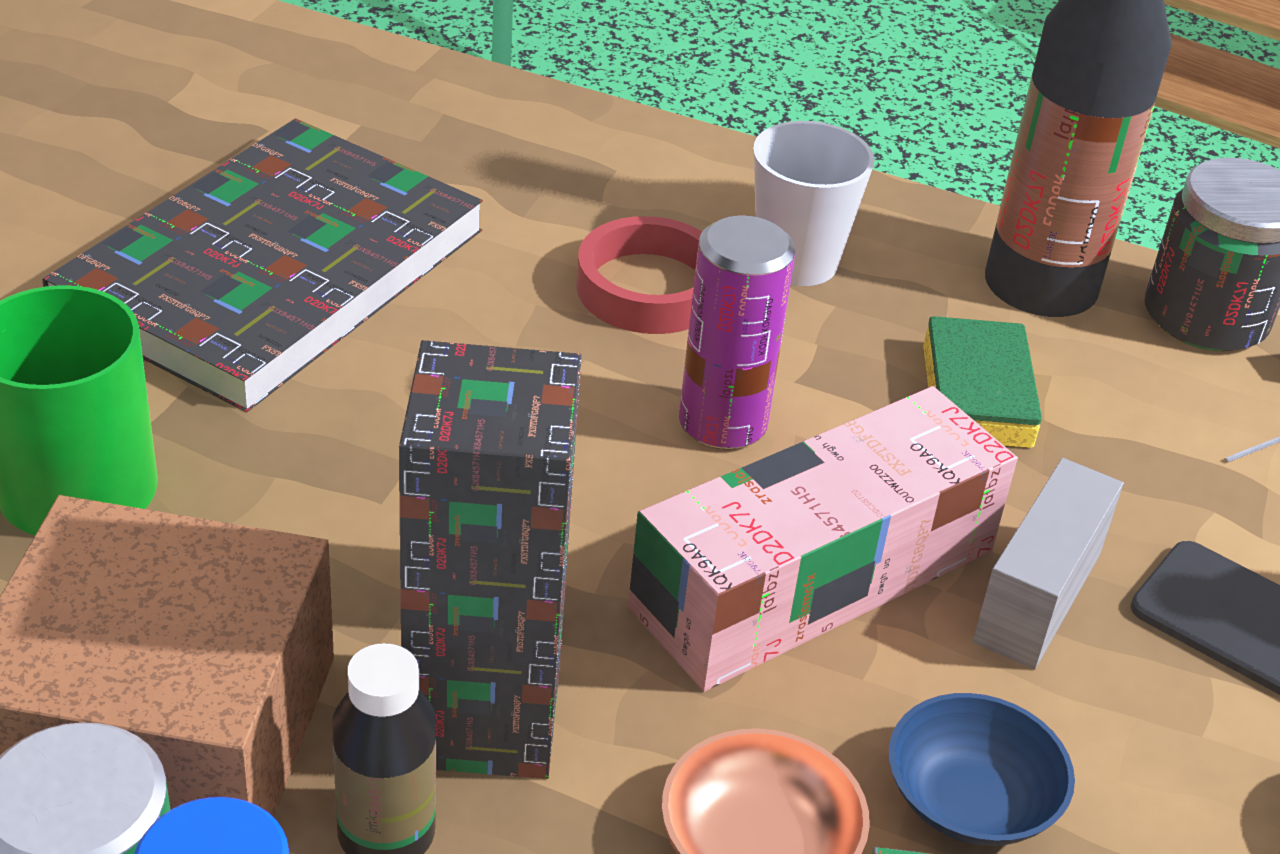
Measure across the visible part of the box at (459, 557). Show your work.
Actual size ≈ 7.2 cm
Edges: (400, 553), (566, 565)
Size in the image = √((566 - 400)² + (565 - 553)²) = 166 px
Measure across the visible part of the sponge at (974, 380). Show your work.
Actual size ≈ 6.4 cm
Edges: (927, 377), (1035, 386)
Size in the image = √((1035 - 927)² + (386 - 377)²) = 108 px
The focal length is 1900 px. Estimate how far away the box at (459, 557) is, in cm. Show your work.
Depth = focal length · actual size / size in the image = 1900 · 7.2 / 166 = 82.4 cm
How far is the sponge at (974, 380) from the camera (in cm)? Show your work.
Depth = focal length · actual size / size in the image = 1900 · 6.4 / 108 = 112.6 cm
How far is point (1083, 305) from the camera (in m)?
1.23
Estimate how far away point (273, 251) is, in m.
1.18
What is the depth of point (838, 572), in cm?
97.2
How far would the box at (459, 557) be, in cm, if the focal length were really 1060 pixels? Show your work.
Depth = focal length · actual size / size in the image = 1060 · 7.2 / 166 = 46.0 cm
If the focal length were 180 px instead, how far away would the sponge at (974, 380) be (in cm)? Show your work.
Depth = focal length · actual size / size in the image = 180 · 6.4 / 108 = 10.7 cm
